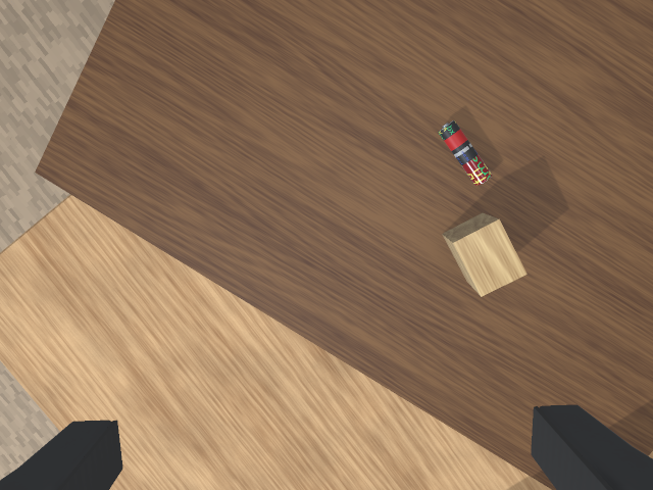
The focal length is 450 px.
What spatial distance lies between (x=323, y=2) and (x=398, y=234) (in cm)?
18.2

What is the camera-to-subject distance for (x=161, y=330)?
39.1 cm

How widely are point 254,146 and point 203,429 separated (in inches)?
9.93

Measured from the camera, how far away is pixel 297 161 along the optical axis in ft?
1.167

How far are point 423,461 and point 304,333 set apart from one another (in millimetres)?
154

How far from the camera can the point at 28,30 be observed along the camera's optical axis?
3.303ft

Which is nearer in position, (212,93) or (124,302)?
(212,93)

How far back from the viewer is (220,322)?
1.265ft

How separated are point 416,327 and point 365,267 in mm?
65

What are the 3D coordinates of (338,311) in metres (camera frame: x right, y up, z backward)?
(0.010, -0.055, -0.374)

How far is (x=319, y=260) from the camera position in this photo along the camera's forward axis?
368 millimetres

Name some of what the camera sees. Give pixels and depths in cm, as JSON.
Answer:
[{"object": "battery", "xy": [464, 153], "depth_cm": 33.1}, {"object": "block", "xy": [485, 253], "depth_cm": 31.2}]

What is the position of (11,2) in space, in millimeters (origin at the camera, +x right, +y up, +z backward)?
(-696, 536, -1000)

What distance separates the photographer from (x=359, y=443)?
0.394 m

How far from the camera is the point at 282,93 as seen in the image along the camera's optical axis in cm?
34.8

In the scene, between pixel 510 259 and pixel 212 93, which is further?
pixel 212 93

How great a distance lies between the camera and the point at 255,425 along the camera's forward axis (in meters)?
0.399

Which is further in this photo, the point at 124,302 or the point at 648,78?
the point at 124,302
